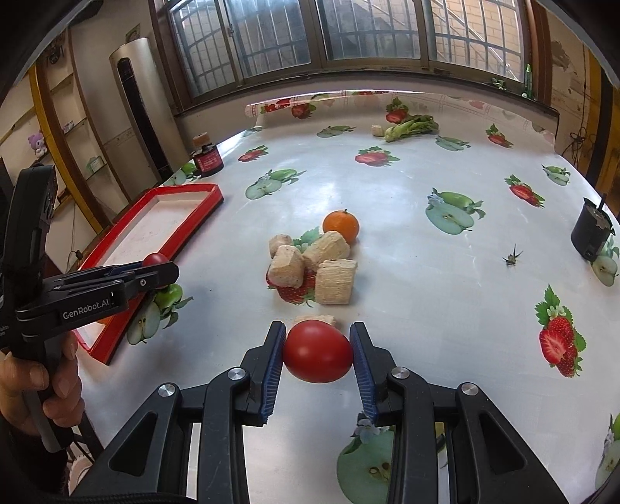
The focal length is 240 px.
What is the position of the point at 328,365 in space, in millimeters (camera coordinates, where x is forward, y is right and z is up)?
(101, 5, -44)

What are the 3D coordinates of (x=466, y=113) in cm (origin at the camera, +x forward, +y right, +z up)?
(41.1, 37.2, 38.0)

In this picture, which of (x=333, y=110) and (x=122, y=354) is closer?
(x=122, y=354)

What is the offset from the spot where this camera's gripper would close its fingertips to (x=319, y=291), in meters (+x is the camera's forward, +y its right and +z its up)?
(0.049, 0.001, 0.018)

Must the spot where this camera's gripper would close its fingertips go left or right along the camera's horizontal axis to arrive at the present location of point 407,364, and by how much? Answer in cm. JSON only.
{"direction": "right", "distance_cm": 6.3}

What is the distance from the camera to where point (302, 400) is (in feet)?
0.476

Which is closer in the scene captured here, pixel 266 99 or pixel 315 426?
pixel 315 426

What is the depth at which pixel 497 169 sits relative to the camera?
306 mm

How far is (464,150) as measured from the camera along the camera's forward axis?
359 mm

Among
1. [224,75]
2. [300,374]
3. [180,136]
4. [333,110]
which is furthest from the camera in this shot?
[180,136]

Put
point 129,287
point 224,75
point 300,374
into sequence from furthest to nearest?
1. point 224,75
2. point 129,287
3. point 300,374

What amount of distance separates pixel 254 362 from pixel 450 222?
0.804 feet

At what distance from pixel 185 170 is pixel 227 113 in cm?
141.8

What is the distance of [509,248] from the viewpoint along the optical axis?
0.640 ft

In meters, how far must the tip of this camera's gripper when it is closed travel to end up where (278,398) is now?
0.065

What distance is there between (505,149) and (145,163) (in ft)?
8.094

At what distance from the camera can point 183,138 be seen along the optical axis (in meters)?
1.739

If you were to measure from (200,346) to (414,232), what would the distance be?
0.772 feet

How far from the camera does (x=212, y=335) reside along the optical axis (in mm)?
190

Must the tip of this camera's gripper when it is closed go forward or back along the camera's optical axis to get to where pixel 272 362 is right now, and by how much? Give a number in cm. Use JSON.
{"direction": "back", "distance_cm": 4.3}

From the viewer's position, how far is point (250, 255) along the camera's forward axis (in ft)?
0.818

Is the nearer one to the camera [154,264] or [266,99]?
[154,264]

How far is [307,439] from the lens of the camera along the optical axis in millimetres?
126

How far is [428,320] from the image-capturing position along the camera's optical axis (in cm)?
16.8

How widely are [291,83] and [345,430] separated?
1596 mm

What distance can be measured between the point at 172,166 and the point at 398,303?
2110 mm

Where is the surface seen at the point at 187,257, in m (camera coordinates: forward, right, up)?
(0.269, -0.162, 0.012)
